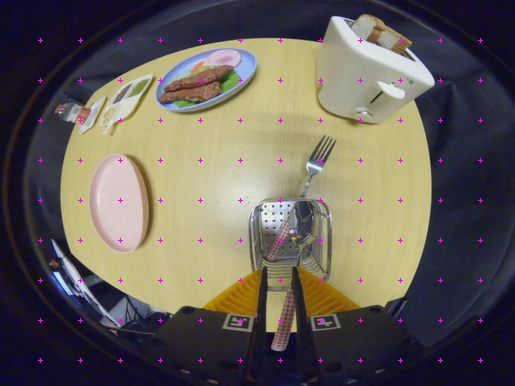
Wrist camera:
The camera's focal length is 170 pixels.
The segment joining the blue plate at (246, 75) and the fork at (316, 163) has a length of 23.5 centimeters.
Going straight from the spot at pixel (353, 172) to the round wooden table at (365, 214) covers 8.1 centimeters.
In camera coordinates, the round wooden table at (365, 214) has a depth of 23.5 centimeters.
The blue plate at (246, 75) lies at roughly 25.0 centimeters from the camera.
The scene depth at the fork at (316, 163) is 23.9 centimeters.
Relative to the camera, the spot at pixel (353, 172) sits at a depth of 24.1 centimeters.
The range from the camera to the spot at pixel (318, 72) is 21.6 centimeters.
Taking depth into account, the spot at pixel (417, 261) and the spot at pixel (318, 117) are 38.8 centimeters apart.
